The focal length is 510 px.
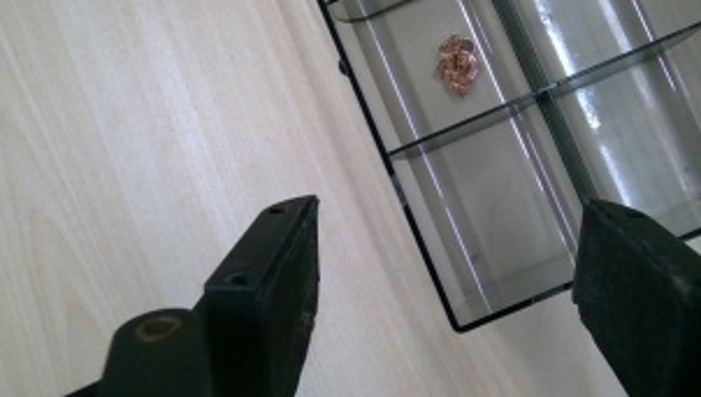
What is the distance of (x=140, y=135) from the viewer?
0.218m

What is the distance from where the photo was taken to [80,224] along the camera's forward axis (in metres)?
0.220

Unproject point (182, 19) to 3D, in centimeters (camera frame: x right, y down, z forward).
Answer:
(-7.0, -7.5, 21.7)

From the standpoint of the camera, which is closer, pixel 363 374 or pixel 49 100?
pixel 363 374

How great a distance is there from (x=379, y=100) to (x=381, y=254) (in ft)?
0.202

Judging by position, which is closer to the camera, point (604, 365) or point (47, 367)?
point (604, 365)

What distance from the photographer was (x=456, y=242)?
19.7 cm

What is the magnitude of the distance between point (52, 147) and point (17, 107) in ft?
0.076

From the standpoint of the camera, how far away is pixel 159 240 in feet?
0.704

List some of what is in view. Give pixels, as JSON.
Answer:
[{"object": "clear box", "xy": [653, 149]}]

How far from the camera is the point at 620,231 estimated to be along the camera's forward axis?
0.266 ft

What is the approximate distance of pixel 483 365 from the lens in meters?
0.193

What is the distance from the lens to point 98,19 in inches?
8.76

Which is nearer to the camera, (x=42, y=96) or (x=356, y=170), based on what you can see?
(x=356, y=170)

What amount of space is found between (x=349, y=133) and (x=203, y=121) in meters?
0.061

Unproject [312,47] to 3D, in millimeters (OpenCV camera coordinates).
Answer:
(-15, -62, 208)

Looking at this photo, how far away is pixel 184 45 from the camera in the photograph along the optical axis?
0.217 m

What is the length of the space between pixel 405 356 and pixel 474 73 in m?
0.116
